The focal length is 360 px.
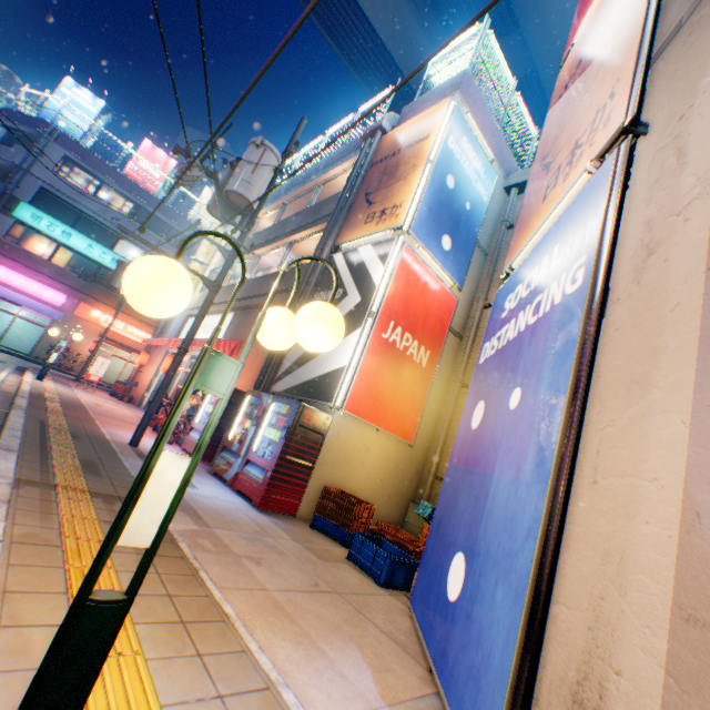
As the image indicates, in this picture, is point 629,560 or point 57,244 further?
point 57,244

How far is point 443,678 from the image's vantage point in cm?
264

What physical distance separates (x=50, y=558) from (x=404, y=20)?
26.8 m

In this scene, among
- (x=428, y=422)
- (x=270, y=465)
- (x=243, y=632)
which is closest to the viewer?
(x=243, y=632)

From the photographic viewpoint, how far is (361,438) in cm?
799

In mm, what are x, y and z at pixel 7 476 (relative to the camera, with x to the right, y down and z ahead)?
(-3659, 1278, 3734)

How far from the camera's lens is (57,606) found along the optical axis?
2152 millimetres

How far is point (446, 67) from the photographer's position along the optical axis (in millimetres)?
11492

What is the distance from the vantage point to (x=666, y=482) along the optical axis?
1.63m

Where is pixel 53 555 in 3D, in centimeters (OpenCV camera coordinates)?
(-226, 150, 266)

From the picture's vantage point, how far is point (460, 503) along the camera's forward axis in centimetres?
361

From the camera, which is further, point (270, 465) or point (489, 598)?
point (270, 465)

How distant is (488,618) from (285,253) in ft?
44.5

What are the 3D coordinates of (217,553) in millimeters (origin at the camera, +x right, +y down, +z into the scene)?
(-1485, 2146, 3848)

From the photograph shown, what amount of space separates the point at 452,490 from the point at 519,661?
2181mm

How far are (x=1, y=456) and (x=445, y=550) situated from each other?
5227mm

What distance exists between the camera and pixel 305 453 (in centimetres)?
704

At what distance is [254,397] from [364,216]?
582 centimetres

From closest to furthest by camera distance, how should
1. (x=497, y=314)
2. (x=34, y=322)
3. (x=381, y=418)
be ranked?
(x=497, y=314) → (x=381, y=418) → (x=34, y=322)

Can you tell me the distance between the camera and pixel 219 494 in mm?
6461

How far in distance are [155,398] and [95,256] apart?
26.5 m

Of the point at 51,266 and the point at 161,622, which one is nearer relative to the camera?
the point at 161,622

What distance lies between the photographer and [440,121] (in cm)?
951
